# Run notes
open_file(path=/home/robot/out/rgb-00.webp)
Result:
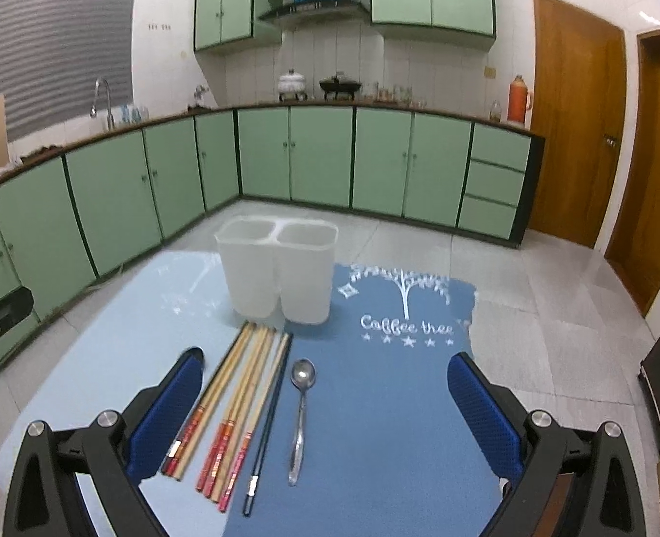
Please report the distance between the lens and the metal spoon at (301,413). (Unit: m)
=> 0.283 m.
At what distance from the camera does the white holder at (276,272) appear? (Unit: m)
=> 0.372 m.
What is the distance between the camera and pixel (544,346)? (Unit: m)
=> 1.010 m.
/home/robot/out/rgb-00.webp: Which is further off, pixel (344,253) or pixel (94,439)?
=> Pixel (344,253).
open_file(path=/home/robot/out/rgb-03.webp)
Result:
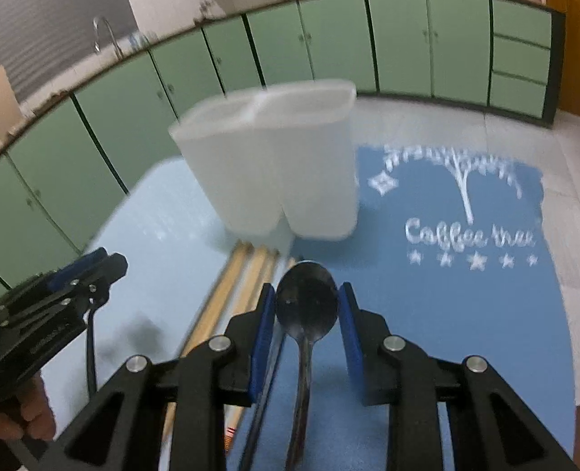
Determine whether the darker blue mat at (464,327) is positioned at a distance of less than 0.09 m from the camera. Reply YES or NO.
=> NO.
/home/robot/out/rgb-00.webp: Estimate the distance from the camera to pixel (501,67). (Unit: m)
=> 1.551 m.
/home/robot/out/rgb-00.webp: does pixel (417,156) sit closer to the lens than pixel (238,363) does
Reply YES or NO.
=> NO.
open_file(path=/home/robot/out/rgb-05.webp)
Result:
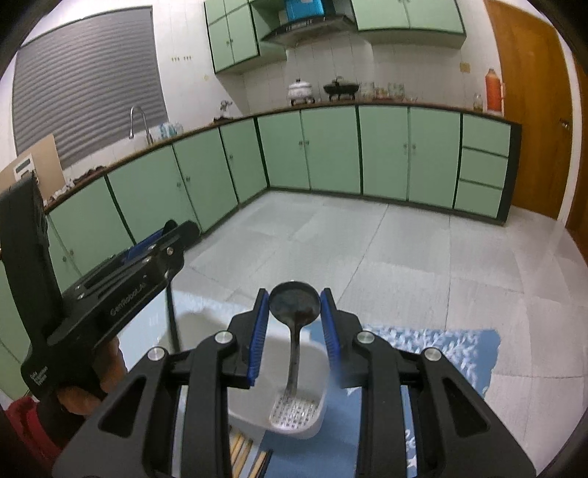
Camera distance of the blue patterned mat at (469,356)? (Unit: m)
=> 0.199 m.
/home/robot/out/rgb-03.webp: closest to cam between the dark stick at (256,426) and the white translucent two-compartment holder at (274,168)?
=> The dark stick.
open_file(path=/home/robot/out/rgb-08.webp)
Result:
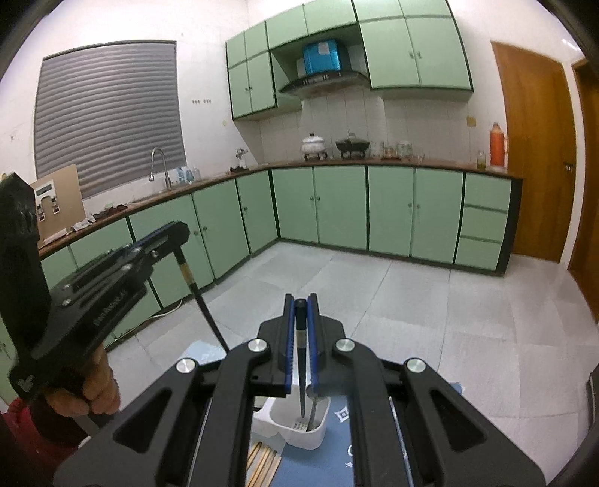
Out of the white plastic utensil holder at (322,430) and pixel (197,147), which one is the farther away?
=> Pixel (197,147).
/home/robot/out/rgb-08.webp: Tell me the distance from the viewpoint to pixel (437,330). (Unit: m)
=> 1.029 m.
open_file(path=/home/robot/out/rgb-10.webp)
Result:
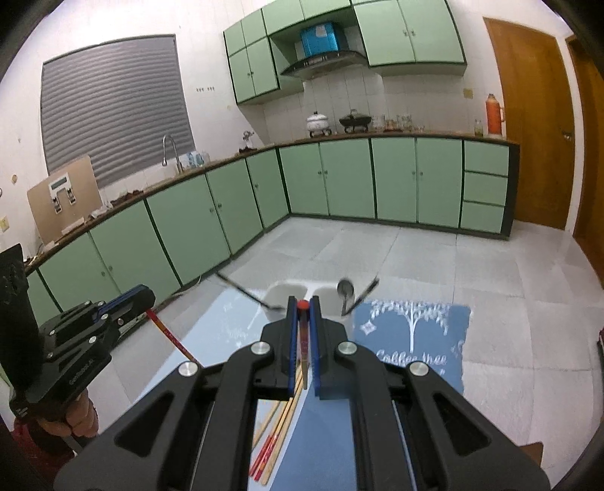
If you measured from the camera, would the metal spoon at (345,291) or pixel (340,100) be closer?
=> The metal spoon at (345,291).
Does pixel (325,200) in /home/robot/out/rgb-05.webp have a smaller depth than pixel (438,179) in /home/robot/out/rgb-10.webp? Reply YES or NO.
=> NO.
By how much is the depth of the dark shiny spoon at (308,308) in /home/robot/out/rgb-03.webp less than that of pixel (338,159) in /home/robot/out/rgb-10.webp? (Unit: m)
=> 1.741 m.
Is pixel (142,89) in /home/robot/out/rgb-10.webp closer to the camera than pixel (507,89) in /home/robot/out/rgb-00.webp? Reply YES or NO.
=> YES.
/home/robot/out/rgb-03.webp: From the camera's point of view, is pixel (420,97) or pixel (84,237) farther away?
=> Pixel (420,97).
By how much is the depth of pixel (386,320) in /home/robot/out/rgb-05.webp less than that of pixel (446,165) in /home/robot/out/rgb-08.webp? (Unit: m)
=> 0.413 m.
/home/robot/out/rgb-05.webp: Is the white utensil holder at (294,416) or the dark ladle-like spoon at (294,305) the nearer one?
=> The dark ladle-like spoon.
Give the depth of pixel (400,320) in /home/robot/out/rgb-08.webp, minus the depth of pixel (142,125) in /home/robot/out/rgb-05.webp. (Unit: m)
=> -0.234 m.
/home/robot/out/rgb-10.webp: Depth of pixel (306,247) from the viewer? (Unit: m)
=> 1.841 m.
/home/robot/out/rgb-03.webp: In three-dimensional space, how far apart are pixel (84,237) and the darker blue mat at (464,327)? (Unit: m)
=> 1.606 m.
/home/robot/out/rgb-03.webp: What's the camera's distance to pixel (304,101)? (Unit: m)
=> 0.212 m.
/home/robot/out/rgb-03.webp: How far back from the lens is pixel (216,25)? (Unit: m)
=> 1.436 m.
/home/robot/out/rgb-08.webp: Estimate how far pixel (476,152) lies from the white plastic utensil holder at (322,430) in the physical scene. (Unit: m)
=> 2.193 m.
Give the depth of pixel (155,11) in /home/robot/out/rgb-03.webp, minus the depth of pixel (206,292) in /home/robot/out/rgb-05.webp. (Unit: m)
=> 0.299 m.
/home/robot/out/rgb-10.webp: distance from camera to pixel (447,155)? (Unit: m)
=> 1.330 m.
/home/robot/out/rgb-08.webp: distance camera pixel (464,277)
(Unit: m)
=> 1.382 m.
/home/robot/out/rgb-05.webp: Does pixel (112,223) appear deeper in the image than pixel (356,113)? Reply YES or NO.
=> NO.
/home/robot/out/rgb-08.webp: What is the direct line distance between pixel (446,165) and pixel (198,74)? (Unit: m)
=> 2.419 m.
